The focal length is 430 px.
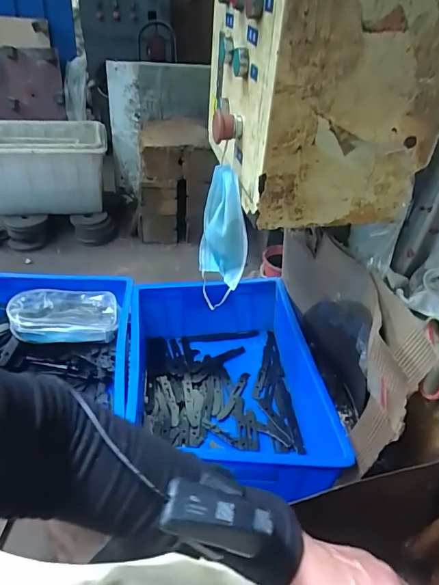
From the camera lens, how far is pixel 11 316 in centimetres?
76.1

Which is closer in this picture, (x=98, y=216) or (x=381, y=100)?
(x=381, y=100)

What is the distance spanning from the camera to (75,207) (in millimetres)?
2089

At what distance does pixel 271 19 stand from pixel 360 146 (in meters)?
0.154

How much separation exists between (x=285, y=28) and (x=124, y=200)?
7.314ft

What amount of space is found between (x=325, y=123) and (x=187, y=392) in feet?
1.719

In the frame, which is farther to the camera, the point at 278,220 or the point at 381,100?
the point at 278,220

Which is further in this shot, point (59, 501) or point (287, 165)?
point (287, 165)

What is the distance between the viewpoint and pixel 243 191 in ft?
1.765

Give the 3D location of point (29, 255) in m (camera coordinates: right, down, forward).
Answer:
(-0.988, -0.190, 2.211)

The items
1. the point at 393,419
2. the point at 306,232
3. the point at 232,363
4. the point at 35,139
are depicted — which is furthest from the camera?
the point at 35,139

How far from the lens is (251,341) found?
903mm

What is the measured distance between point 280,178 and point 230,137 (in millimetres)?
104

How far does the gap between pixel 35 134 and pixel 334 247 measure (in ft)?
6.588

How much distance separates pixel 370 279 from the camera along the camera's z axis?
1.920 ft

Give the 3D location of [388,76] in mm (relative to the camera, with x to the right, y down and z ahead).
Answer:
(167, -215, 423)

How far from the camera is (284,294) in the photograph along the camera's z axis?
2.711 feet

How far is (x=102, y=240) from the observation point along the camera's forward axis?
7.488 feet

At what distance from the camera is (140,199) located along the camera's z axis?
219.0 cm

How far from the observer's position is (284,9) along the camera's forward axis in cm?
36.6

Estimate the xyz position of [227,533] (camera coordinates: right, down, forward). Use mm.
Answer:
(5, 159, 280)

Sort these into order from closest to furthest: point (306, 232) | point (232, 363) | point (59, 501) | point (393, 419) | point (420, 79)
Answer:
1. point (59, 501)
2. point (420, 79)
3. point (393, 419)
4. point (306, 232)
5. point (232, 363)

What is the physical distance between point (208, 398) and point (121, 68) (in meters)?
2.007
